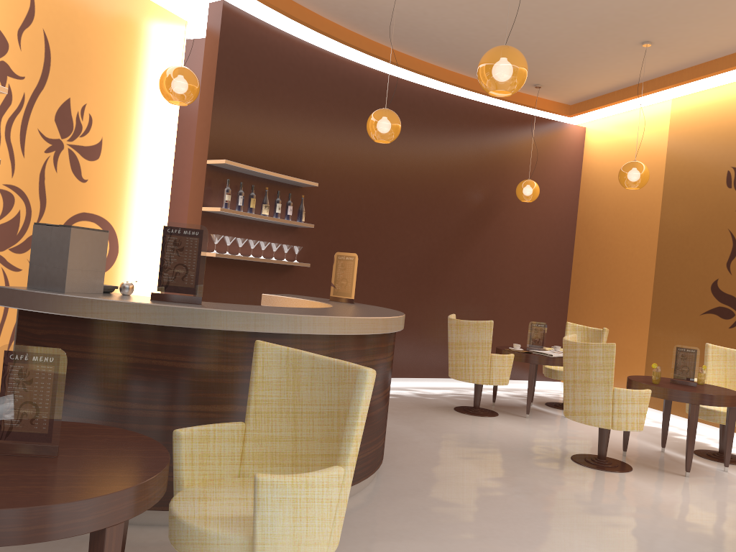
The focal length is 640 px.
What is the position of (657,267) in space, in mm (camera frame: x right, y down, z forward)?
(3532, -101, 7782)

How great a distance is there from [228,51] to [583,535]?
5.10m

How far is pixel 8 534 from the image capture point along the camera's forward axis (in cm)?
156

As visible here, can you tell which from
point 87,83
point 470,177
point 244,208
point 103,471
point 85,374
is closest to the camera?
point 103,471

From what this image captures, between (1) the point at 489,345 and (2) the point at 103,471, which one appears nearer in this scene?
(2) the point at 103,471

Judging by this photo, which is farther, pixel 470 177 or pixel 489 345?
pixel 470 177

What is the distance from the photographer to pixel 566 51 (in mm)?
6963

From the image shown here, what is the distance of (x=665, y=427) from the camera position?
5.85 metres

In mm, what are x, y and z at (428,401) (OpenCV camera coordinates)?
(687, 1418, 7205)

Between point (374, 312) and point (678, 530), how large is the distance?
2.28 meters

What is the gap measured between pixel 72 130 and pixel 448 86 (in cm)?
464

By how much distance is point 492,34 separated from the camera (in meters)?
6.71

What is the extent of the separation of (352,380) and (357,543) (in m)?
1.19

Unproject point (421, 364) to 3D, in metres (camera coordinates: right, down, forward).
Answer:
(0.69, 1.15, 8.23)

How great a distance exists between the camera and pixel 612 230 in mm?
8536

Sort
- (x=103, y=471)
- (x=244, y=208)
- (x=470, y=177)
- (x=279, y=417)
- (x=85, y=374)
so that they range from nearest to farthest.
(x=103, y=471), (x=279, y=417), (x=85, y=374), (x=244, y=208), (x=470, y=177)

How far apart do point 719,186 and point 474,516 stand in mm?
5268

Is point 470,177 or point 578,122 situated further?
point 578,122

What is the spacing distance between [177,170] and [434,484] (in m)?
4.70

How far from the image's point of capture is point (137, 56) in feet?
20.1

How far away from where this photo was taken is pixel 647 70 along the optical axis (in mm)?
7273

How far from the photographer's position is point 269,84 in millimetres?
6570

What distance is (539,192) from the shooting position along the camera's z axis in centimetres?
814
